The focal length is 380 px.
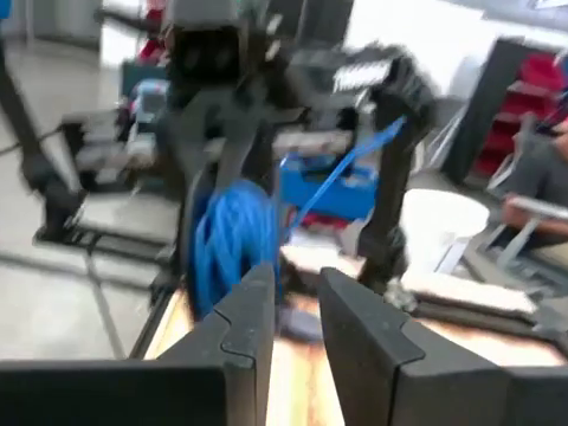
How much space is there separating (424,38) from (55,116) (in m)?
3.965

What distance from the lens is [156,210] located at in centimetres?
244.1

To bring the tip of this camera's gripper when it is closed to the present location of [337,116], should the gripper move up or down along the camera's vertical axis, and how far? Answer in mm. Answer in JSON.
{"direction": "up", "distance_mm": 86}

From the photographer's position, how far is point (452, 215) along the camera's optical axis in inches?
71.78

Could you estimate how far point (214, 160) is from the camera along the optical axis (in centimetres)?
20.3

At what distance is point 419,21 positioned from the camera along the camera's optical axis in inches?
168.29

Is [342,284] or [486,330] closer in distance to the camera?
[342,284]

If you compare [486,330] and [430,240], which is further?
[430,240]

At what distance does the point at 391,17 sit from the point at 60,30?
15.218ft

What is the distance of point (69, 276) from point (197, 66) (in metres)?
1.791

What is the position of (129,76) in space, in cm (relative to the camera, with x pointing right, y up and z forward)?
(-92.0, 81.2, 221.9)

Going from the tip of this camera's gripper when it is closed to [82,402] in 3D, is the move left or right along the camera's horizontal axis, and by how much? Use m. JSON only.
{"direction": "left", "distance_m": 0.022}

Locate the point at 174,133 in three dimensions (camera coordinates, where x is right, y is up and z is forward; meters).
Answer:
(-0.064, 0.046, 0.220)

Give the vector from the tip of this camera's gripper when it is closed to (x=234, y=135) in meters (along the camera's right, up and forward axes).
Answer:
(-0.032, 0.063, 0.107)

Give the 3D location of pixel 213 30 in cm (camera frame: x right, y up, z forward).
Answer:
(-4.3, 11.1, 22.9)

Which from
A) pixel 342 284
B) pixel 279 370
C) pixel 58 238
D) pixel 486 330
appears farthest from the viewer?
pixel 486 330

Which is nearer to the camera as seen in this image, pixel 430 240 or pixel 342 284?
pixel 342 284

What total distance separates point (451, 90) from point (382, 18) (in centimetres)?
118.3

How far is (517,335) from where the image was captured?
2.478 ft

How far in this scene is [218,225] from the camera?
0.156 meters

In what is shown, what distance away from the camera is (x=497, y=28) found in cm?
432.9

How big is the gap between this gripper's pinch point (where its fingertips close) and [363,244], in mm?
613

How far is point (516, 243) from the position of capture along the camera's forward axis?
1.951 metres

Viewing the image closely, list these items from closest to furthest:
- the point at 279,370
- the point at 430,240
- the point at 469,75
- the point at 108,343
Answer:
the point at 279,370
the point at 108,343
the point at 430,240
the point at 469,75

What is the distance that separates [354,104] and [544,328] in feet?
2.454

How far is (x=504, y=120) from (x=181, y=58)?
14.920 feet

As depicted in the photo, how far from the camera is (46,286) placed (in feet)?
5.312
